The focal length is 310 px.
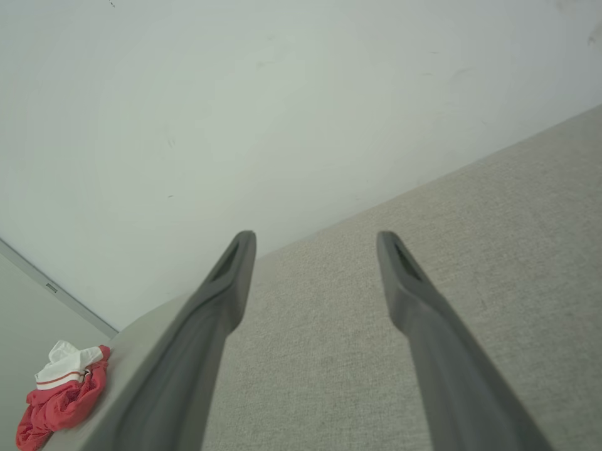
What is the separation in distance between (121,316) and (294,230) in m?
0.75

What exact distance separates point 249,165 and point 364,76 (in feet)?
0.96

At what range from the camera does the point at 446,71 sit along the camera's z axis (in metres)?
0.51

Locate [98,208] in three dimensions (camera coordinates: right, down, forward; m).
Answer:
(-0.533, -0.044, 0.818)

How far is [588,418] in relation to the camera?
146mm

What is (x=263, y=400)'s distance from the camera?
27.8 cm

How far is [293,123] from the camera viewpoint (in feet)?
1.99

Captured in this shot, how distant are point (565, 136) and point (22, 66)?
974mm

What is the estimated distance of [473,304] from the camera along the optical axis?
0.754 feet

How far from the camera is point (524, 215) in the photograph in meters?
0.27

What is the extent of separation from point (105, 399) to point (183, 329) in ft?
1.71

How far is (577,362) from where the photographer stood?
0.543ft

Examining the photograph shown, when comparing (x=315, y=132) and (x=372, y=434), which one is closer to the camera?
(x=372, y=434)

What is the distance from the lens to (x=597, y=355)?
161mm

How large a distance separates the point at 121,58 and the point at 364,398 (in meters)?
0.71

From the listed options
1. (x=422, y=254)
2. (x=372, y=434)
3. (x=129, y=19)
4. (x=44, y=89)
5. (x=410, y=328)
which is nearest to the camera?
(x=410, y=328)

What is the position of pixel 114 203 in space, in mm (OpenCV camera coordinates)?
(-478, -57, 798)

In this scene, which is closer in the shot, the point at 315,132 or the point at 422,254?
the point at 422,254

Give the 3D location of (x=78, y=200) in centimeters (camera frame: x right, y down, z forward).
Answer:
(-58.4, -6.5, 81.3)

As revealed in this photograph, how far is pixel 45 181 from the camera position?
31.53 inches

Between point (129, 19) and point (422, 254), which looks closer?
point (422, 254)

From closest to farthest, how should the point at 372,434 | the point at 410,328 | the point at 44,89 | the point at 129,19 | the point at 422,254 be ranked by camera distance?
the point at 410,328
the point at 372,434
the point at 422,254
the point at 129,19
the point at 44,89

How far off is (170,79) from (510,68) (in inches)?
24.33
